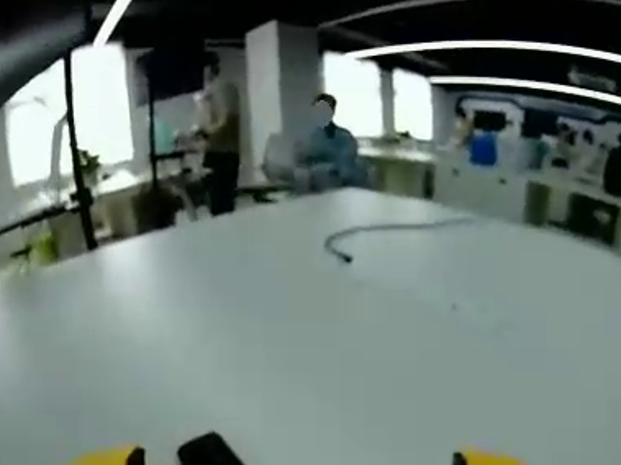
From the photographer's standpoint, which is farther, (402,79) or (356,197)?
(402,79)

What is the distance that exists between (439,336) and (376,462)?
7.41 inches

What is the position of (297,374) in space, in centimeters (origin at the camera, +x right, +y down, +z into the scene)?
(-1.2, 13.2, 30.5)

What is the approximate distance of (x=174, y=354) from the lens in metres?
0.331

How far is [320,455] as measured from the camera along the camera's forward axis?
212 mm

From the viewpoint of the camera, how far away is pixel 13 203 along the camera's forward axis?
8.114 ft

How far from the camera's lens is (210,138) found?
2331 millimetres

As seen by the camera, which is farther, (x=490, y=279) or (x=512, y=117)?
(x=512, y=117)

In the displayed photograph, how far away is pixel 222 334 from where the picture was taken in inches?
14.53

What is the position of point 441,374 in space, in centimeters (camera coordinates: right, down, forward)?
(12.8, 13.2, 29.5)

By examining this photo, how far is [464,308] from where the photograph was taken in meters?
0.415

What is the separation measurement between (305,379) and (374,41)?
196.00 inches

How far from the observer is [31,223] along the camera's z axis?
69.4cm

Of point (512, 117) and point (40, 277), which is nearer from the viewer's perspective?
point (40, 277)

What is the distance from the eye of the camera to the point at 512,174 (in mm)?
2200

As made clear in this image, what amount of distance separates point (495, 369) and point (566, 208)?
3.421 m

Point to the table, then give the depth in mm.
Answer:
(423,356), 325 mm

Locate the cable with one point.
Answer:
[384, 228]

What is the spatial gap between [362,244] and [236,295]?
0.285m
